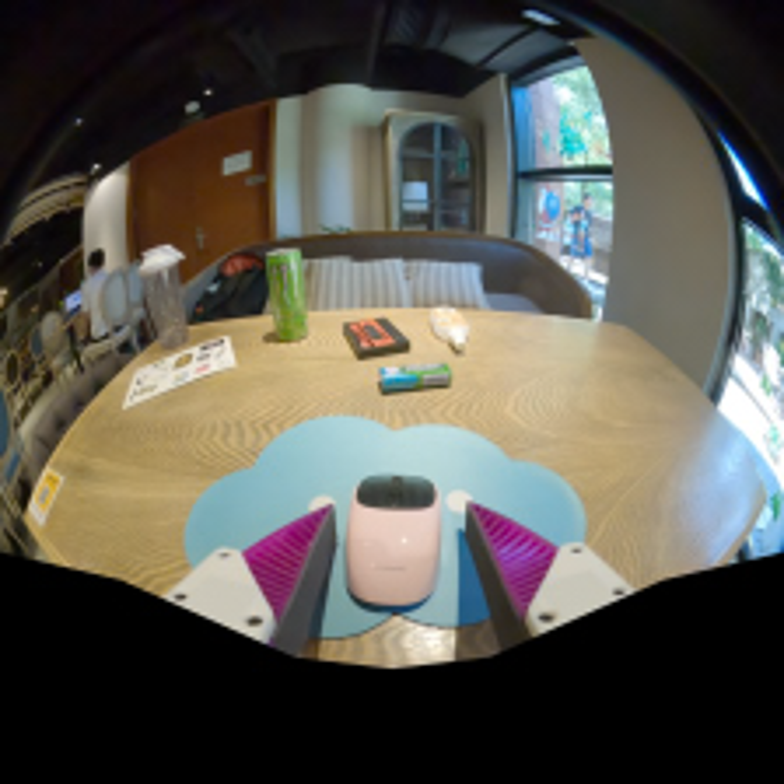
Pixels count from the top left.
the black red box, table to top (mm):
15
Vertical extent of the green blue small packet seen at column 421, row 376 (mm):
21
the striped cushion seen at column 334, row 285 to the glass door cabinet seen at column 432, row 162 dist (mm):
1778
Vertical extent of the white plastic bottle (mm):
22
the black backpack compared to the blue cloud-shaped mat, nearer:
blue cloud-shaped mat
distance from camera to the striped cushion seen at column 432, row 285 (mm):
1226
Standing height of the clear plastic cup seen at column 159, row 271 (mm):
197
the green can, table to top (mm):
144
